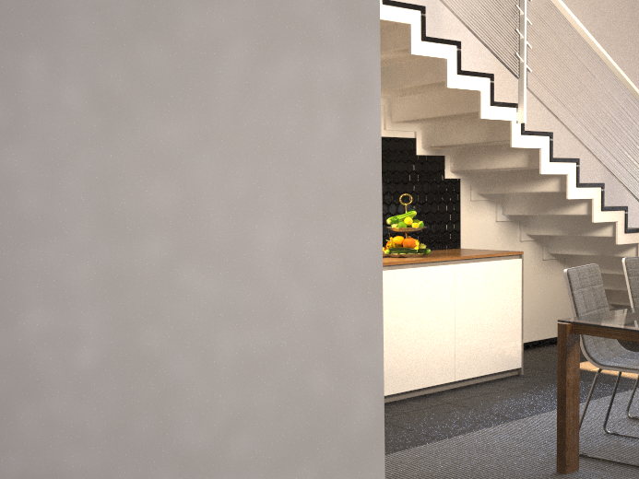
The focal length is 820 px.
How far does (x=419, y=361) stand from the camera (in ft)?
17.1

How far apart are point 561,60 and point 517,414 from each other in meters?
2.35

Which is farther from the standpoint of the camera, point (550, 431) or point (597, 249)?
point (597, 249)

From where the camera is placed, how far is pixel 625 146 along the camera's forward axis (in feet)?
19.5

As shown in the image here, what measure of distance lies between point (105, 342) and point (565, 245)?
6805mm

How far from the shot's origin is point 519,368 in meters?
5.85

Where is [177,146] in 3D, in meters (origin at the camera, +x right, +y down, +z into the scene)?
(-0.06, -0.04, 0.33)

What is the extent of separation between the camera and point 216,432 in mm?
348

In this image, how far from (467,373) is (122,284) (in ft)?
17.6

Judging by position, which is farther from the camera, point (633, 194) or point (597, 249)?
point (597, 249)

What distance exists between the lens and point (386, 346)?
5.05 metres

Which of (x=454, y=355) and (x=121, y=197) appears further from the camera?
(x=454, y=355)

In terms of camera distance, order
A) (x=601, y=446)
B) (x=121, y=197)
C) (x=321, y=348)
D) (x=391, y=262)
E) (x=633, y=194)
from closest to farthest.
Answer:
(x=121, y=197) < (x=321, y=348) < (x=601, y=446) < (x=391, y=262) < (x=633, y=194)

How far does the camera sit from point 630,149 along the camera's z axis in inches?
235

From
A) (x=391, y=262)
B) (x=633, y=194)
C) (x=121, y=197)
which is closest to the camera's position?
(x=121, y=197)

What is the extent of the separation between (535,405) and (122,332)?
4.96 metres

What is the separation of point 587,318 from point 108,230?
370cm

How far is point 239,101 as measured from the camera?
35 cm

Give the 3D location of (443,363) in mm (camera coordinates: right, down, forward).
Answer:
(818, 816, 5361)

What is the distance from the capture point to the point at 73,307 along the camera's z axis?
31cm

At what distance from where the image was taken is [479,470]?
12.4 ft

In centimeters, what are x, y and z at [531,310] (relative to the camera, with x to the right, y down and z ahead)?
(177, 60, 685)

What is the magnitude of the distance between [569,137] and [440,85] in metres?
2.37
